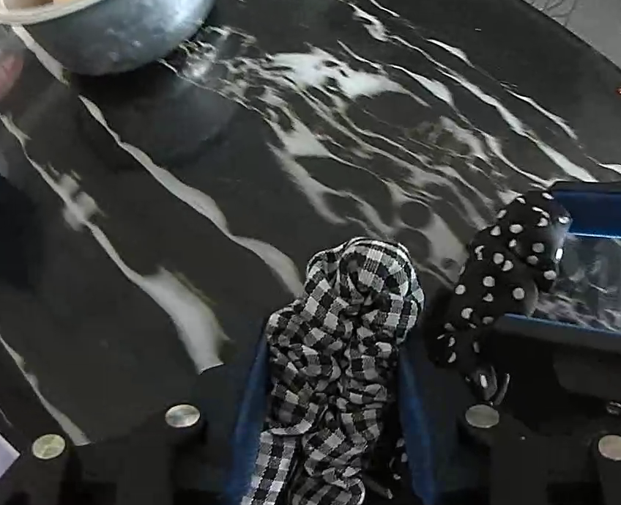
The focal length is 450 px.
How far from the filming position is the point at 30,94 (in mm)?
164

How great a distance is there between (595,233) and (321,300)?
0.099 metres

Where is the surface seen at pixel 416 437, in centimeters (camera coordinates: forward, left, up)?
(8.1, -2.0, -3.7)

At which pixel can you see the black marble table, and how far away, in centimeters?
(329, 100), 16.3 centimeters

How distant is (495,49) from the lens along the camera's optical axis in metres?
0.175

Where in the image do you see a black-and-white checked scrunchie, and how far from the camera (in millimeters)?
(335, 370), 108 millimeters

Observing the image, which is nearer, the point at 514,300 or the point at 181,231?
the point at 514,300

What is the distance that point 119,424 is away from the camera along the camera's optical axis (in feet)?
0.420

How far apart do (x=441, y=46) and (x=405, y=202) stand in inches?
3.09

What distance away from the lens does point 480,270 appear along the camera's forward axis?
11.5 cm

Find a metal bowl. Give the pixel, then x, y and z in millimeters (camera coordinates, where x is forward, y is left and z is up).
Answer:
[152,9], at (136, 57, 85)

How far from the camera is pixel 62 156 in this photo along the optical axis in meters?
0.155

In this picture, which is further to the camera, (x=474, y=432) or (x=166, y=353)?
(x=166, y=353)

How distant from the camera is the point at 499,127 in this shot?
0.162 m

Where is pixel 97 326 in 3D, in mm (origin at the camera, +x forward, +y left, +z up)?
(137, 71, -26)

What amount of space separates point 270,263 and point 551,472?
0.104m

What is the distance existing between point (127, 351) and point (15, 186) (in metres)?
0.083

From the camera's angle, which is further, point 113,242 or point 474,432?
point 113,242

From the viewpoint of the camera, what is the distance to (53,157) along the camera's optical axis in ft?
0.508

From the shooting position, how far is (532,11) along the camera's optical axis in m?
0.185
